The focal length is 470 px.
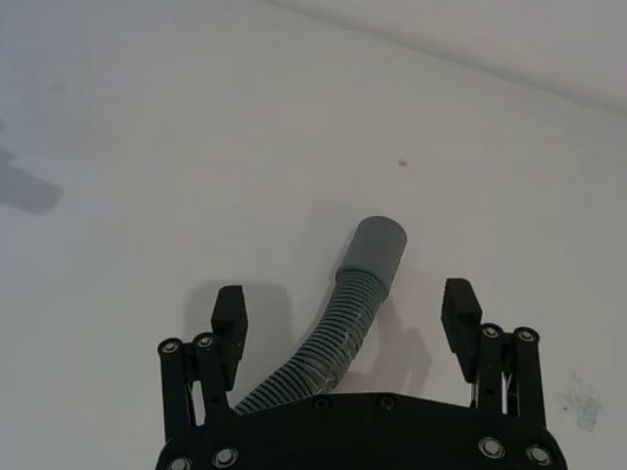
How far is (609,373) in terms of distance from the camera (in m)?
0.221

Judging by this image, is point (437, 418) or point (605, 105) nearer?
point (437, 418)

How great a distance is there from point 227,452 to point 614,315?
225 mm

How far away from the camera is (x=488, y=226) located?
26.5 cm

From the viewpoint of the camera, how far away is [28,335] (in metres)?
0.213

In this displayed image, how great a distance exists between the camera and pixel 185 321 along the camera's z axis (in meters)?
0.217

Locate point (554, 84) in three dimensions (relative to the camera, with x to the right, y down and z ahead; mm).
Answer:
(198, -124, 375)

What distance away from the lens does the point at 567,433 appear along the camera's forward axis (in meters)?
0.202

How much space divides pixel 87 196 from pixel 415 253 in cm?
18.5

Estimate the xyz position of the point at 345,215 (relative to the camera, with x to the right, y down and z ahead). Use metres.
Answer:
(0.018, -0.011, 0.263)

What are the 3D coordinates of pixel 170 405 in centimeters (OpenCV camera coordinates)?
(-4.0, 4.8, 13.0)

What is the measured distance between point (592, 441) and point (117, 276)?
0.235 m

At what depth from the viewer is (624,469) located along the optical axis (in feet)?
0.641

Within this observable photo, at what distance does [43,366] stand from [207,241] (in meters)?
0.093

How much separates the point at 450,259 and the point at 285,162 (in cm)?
11.5

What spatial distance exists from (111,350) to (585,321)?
0.766 ft

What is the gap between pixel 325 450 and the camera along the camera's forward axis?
0.339 ft

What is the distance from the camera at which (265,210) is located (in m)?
0.262

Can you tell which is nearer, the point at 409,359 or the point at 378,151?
the point at 409,359

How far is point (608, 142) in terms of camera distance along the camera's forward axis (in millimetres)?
322

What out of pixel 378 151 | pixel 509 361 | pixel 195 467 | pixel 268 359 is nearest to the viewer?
pixel 195 467

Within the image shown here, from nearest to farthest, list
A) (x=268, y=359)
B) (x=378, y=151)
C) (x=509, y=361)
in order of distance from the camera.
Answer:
(x=509, y=361) < (x=268, y=359) < (x=378, y=151)

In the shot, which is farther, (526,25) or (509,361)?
(526,25)
